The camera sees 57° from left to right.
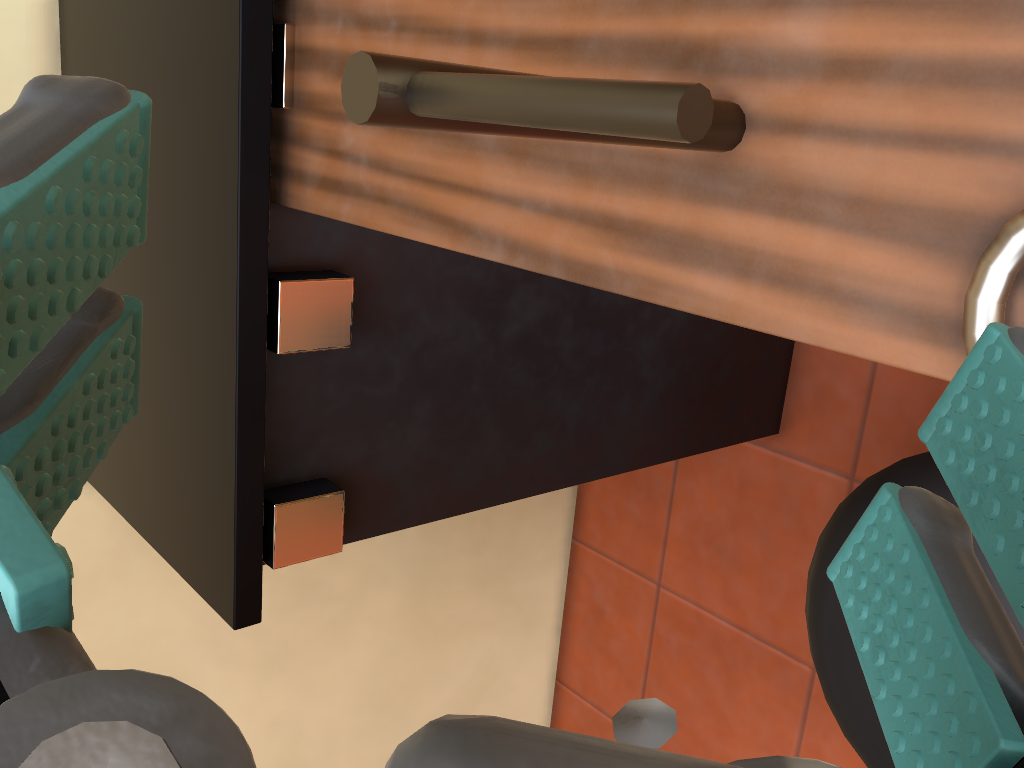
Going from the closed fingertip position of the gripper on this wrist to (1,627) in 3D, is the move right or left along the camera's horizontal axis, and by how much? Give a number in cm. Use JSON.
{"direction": "left", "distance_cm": 3.5}

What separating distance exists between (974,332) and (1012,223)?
0.149ft

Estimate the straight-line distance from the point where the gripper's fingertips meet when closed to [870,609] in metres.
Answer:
0.062

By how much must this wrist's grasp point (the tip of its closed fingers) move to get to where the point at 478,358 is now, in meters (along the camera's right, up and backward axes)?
(-0.043, 0.027, -0.954)

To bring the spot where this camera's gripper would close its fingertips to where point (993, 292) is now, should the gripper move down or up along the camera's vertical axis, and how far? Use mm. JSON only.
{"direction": "up", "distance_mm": 35}

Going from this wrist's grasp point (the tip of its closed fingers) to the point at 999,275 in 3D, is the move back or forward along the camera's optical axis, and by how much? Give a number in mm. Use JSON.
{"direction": "forward", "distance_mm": 244}

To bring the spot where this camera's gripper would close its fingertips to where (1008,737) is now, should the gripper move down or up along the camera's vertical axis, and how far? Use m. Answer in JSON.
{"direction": "down", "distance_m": 0.043}

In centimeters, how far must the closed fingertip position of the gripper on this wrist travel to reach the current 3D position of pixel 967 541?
6.7

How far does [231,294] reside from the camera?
839 millimetres

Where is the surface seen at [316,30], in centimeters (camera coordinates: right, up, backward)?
(-16.1, 29.1, -77.7)

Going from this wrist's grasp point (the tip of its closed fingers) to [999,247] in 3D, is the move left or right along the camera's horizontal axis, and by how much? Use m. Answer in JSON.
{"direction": "right", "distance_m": 0.191}

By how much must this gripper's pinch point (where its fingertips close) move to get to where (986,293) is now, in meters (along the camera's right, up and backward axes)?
(0.189, 0.034, -0.247)

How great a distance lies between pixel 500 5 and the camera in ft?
1.986

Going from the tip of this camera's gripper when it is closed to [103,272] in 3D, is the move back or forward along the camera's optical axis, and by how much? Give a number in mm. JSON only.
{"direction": "back", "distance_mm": 22}

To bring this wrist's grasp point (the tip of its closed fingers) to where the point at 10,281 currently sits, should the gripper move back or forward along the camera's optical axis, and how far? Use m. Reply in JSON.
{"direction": "back", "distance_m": 0.046}

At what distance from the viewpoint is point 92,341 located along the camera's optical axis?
0.401 feet

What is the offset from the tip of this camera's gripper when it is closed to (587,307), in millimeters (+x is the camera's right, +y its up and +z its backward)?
(91, 94, -1051)

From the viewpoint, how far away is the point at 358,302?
96.3cm
